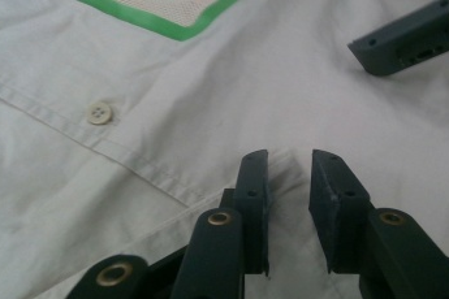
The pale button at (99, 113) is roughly 11 mm across.
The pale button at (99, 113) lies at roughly 119 mm from the camera.
